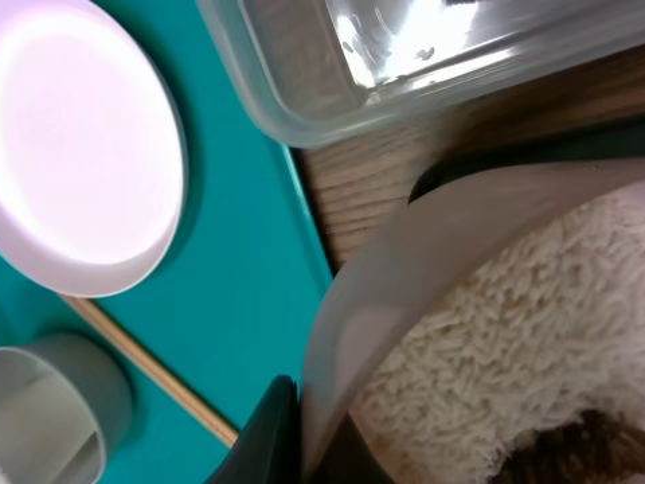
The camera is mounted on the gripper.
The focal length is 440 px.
> Which is nearer in depth, the surface at (x=105, y=239) or the surface at (x=386, y=34)? Format: JSON
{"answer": "surface at (x=386, y=34)"}
> From the camera's point of view, how much farther is the surface at (x=89, y=311) than the surface at (x=176, y=88), in cm? Format: JSON
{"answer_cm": 6}
> depth from camera for the surface at (x=534, y=59)
Measure in cm. Format: JSON
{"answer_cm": 19}
> What's the 3D distance the surface at (x=168, y=270) to the surface at (x=105, y=239), in cm? Format: JSON
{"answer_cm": 5}
